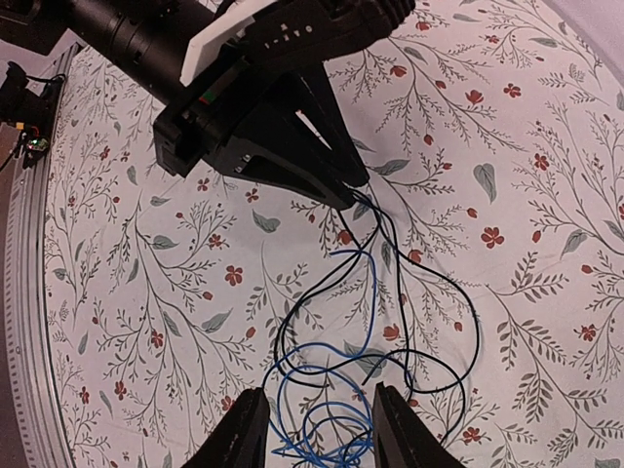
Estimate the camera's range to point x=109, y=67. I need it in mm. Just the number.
421
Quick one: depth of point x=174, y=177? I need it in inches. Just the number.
12.1
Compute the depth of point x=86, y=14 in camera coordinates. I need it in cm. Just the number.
12.3
